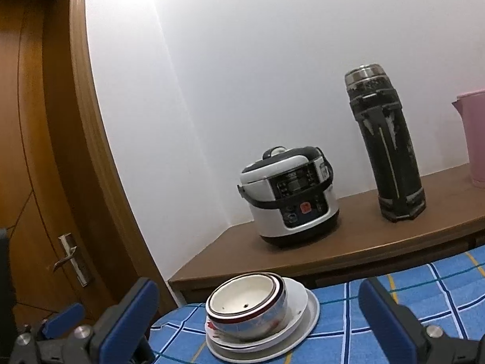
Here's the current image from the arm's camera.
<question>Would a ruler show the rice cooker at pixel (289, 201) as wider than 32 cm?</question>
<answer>no</answer>
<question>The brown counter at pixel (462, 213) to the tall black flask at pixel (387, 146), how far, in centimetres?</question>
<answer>21.3 cm</answer>
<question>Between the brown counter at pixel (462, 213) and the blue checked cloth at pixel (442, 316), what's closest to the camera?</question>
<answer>the blue checked cloth</answer>
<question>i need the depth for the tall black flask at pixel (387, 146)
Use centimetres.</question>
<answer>40.5 cm</answer>
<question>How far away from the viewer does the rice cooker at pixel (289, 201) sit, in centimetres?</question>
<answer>50.3 cm</answer>
